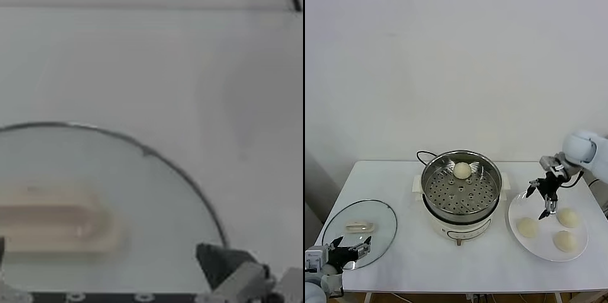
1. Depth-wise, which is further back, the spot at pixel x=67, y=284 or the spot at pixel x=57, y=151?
spot at pixel x=57, y=151
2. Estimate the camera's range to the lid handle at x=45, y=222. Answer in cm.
32
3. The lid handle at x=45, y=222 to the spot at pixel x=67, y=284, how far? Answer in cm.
5
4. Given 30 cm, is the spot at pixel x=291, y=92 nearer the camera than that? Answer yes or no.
no
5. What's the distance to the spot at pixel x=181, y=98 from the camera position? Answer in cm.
51
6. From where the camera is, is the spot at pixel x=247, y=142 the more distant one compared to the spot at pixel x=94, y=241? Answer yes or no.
yes
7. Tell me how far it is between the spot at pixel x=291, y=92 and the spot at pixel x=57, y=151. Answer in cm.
26
